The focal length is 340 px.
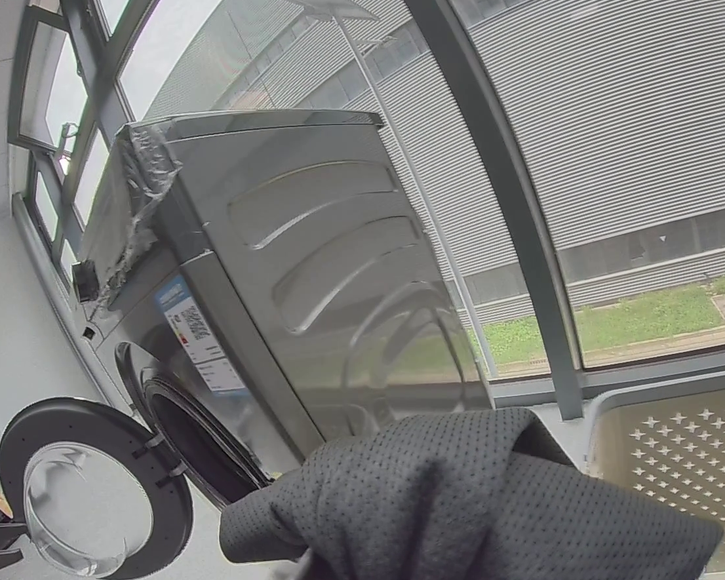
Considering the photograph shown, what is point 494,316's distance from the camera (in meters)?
0.966

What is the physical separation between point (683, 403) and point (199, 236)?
1.932ft

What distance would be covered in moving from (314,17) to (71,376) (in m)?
4.280

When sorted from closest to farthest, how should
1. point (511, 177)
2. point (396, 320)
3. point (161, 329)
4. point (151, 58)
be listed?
point (161, 329) → point (396, 320) → point (511, 177) → point (151, 58)

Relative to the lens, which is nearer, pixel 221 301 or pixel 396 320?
pixel 221 301

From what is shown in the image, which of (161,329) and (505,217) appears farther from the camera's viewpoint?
(505,217)

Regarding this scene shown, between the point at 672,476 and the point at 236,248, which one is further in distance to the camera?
the point at 672,476

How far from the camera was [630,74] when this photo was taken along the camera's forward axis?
0.566 metres

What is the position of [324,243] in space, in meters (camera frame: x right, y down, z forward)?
(-0.039, -0.049, 0.357)

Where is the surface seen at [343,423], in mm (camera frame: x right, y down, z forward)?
(-19, 128, 312)

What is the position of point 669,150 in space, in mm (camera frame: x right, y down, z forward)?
(694, -340, 583)

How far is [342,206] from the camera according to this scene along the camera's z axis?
395mm

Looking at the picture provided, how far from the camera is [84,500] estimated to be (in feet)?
1.621

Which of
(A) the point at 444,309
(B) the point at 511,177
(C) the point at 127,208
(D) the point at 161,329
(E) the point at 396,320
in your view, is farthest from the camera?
(B) the point at 511,177

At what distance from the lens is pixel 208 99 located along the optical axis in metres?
1.175

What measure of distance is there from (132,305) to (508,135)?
765 mm

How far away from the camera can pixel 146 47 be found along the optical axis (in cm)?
123.5

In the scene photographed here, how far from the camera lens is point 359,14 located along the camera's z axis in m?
0.766

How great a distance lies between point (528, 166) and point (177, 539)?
1188 mm

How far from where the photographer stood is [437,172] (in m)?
0.875

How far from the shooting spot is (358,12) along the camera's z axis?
2.516 ft

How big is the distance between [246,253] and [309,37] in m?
0.934

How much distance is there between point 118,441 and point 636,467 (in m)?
0.911
